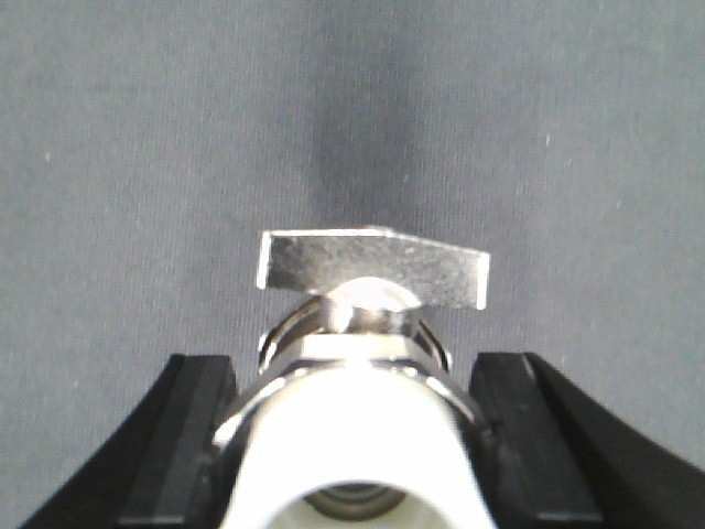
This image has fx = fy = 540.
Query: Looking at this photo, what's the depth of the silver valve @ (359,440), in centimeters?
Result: approx. 8.1 cm
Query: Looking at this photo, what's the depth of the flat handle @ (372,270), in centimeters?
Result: approx. 11.1 cm
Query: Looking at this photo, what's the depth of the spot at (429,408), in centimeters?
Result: approx. 8.9 cm
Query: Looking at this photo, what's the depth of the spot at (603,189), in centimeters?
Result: approx. 26.4 cm
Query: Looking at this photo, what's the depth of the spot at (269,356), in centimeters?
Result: approx. 21.3 cm
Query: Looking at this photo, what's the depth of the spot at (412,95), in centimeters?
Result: approx. 26.9 cm
